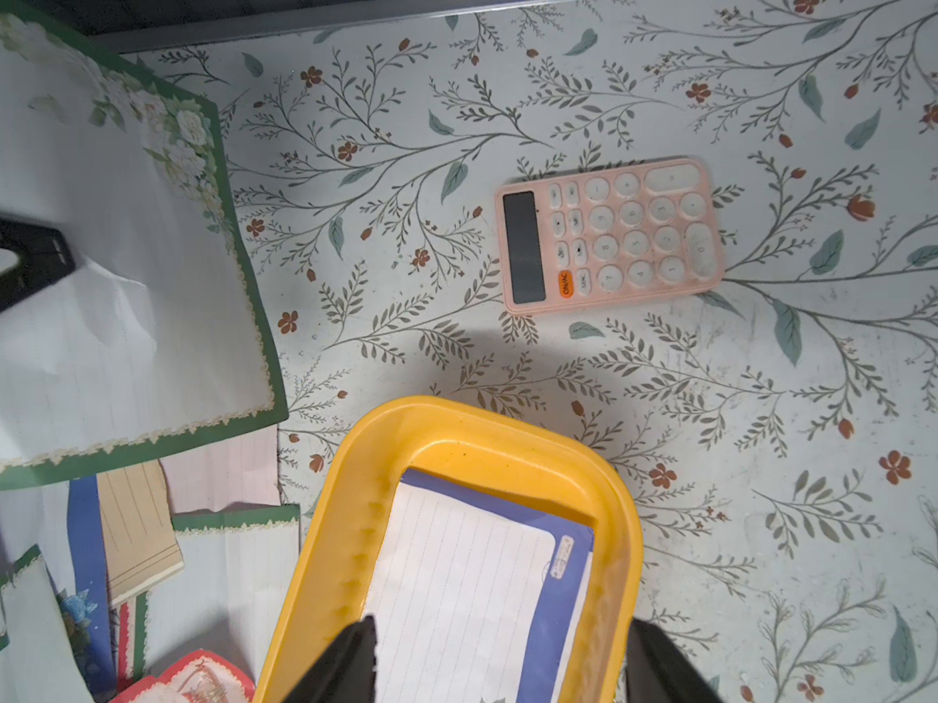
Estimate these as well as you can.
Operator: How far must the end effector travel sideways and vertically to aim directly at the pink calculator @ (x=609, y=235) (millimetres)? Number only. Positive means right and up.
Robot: [63, 43]
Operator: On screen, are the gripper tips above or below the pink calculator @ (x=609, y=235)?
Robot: below
